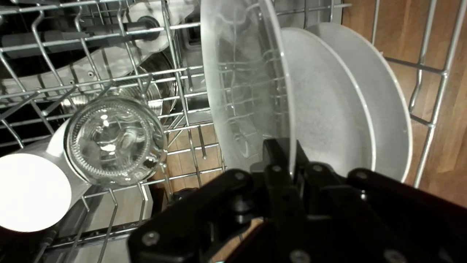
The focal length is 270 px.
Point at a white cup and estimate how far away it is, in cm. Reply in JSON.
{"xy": [42, 187], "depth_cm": 26.1}
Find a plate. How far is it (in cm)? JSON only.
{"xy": [362, 57], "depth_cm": 21.9}
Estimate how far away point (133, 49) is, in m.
0.341
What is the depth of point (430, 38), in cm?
102.1
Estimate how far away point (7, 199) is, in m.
0.259
